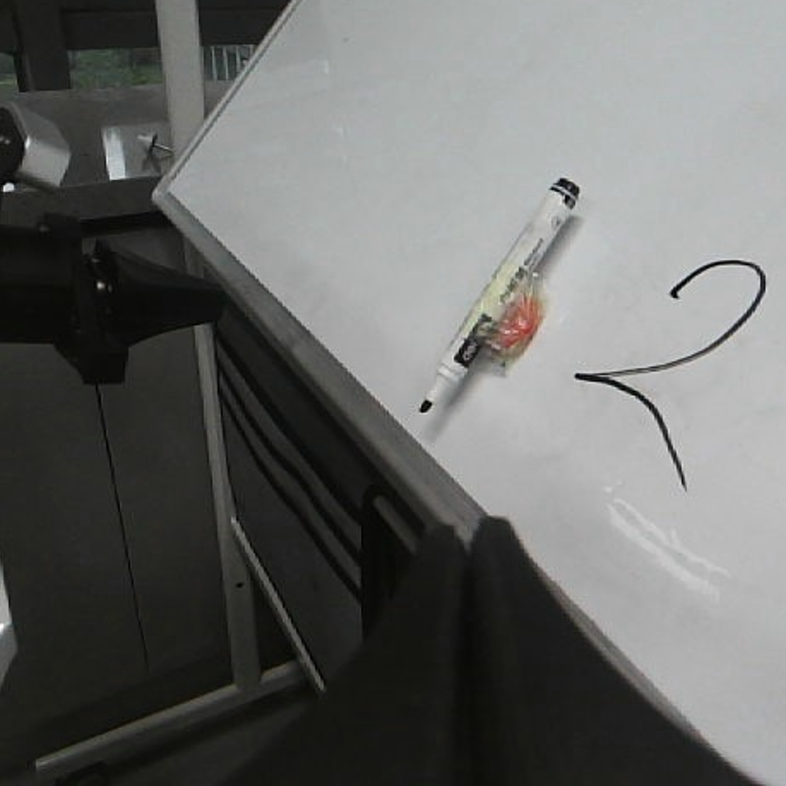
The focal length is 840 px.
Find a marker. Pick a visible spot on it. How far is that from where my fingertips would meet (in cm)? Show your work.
Where the fingertips would meet: pixel (475, 584), depth ~ 11.7 cm
Marker: pixel (538, 237), depth ~ 41.9 cm
Ahead = object depth - fingertip depth = 41.9 - 11.7 = 30.2 cm
Right of the fingertips ~ 3.3 cm
Down from the fingertips ~ -9.2 cm
Total distance = sqrt(ahead**2 + right**2 + down**2) = sqrt(30.2**2 + 3.3**2 + (-9.2)**2) = 31.7 cm
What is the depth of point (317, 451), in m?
0.625
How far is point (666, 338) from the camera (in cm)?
36.6
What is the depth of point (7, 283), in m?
0.416
